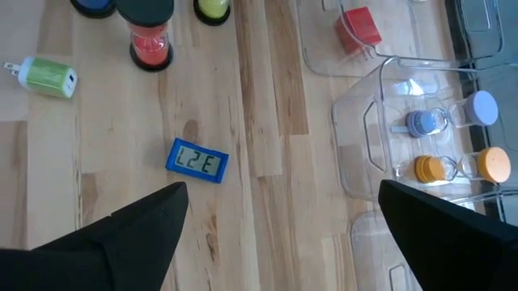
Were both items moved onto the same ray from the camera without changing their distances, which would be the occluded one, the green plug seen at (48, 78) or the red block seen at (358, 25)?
the red block
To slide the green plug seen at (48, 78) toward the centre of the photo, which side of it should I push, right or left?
left
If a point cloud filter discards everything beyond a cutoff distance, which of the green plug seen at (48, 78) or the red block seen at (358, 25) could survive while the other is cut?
the green plug
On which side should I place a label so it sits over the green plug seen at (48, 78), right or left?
left
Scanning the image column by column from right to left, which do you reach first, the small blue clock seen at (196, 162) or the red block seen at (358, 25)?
the red block
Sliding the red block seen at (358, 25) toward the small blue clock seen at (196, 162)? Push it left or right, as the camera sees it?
left
